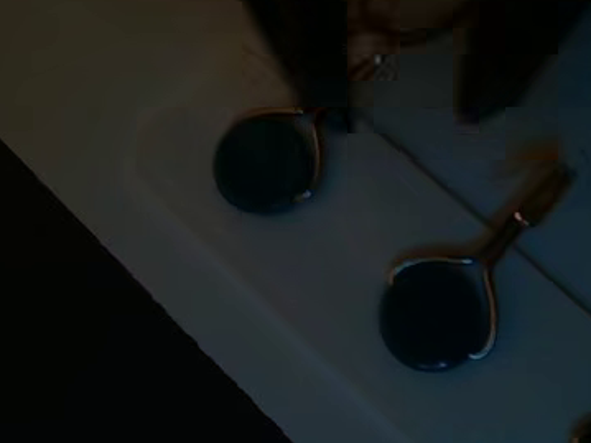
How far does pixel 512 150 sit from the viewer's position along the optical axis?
0.401 ft

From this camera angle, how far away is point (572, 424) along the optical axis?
0.121m

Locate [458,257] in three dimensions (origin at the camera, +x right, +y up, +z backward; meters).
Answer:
(0.032, -0.007, -0.128)

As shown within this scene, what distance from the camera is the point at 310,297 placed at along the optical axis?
140mm

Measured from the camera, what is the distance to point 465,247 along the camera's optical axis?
0.418ft

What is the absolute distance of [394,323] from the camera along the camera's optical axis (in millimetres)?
132

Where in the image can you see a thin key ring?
(397, 38)

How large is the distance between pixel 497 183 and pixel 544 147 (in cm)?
1.1

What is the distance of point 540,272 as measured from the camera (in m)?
0.123

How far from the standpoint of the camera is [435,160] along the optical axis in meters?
0.128

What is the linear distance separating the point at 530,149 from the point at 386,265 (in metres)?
0.037

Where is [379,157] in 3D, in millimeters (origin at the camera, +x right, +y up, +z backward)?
(17, 13, -131)

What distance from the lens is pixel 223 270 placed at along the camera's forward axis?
0.147m
